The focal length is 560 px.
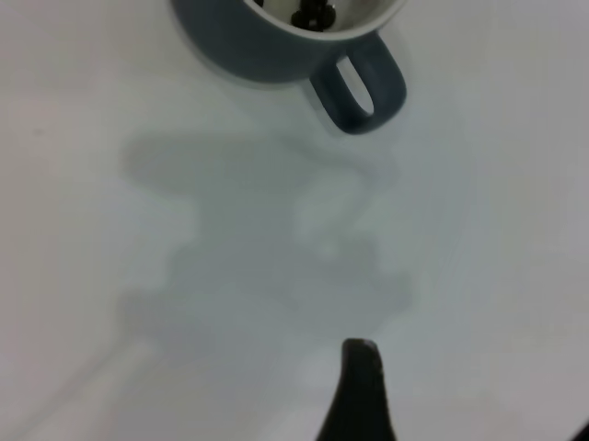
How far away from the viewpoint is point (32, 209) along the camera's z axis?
26.6cm

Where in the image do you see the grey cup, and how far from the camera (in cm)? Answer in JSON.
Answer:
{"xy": [267, 46], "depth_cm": 22.7}

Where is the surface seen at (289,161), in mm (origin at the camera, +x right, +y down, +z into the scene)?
(0, -34, 298)

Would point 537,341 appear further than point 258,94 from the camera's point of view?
Yes

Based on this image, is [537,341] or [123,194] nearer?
[123,194]

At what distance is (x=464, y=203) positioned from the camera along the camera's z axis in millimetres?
331

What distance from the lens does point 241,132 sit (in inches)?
11.39

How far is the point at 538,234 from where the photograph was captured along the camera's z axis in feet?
1.142

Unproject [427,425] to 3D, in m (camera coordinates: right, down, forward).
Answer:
(0.084, 0.122, 0.342)

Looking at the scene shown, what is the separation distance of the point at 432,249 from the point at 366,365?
0.751 ft

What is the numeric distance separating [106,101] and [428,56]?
0.174 m

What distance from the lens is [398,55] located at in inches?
12.14

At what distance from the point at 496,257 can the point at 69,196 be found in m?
0.244

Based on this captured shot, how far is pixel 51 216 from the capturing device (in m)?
0.268

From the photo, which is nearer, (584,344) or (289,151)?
(289,151)

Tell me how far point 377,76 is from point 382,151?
0.065 metres

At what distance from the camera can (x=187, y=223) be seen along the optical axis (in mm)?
287

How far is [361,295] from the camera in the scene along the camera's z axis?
31.9 cm
